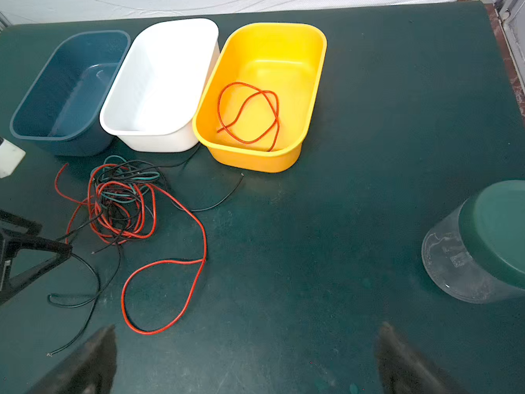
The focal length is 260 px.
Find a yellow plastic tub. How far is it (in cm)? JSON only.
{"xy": [273, 54], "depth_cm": 47.4}
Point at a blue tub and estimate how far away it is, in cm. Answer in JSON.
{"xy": [54, 119], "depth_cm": 50.8}
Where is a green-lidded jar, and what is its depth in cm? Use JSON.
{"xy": [515, 243], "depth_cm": 20.1}
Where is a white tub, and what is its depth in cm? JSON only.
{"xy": [151, 103], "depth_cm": 49.6}
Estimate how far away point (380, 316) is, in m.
0.291
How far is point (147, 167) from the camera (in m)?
0.433
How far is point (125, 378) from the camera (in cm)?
30.6
